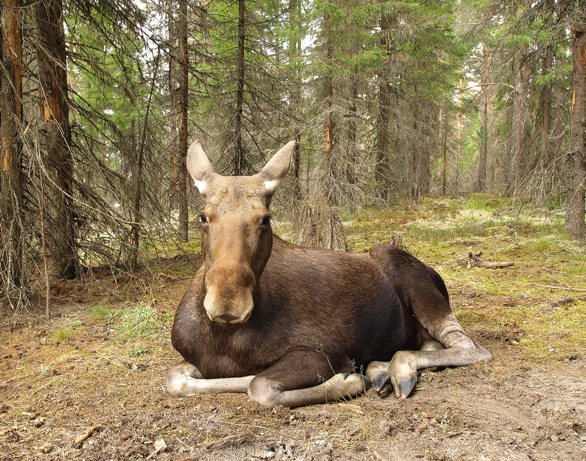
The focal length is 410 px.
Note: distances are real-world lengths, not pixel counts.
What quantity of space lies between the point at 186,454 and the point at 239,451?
0.36 m

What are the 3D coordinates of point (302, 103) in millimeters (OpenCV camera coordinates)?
(325, -4549, 14609)

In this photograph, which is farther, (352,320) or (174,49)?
(174,49)

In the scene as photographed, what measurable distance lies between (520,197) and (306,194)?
7.06m

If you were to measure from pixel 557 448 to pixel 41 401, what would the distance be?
163 inches

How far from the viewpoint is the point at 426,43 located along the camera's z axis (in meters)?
18.0

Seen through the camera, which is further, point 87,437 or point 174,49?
point 174,49

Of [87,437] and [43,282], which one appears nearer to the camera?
[87,437]

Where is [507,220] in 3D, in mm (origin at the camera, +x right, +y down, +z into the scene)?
(6988, -324, 13289)

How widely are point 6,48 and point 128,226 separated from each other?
3192 millimetres

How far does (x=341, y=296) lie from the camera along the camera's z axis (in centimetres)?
452

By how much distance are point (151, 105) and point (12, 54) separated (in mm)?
2728

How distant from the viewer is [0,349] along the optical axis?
16.2 feet

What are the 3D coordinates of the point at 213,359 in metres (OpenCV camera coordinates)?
(-0.74, 1.19, 3.78)

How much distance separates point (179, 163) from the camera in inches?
395

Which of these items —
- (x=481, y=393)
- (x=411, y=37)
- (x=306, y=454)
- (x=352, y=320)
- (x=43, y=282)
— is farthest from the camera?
(x=411, y=37)

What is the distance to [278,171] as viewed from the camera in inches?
152

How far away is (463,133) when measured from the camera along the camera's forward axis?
39.6 meters

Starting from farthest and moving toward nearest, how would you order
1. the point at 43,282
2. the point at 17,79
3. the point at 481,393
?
the point at 43,282
the point at 17,79
the point at 481,393

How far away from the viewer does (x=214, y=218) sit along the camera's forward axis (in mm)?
3445

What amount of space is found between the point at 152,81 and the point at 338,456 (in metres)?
6.97

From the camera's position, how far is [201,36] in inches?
439

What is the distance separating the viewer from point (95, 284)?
25.0ft
